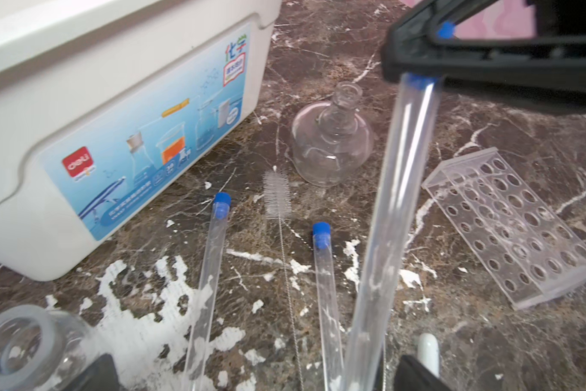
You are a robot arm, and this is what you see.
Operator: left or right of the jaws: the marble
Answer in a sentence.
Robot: To grasp the marble, the jaws have to slide right.
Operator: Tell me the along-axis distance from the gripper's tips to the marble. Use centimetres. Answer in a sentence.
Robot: Ignoring sideways offset, the marble is ahead of the fingertips along the gripper's pointing direction by 8.6 centimetres.
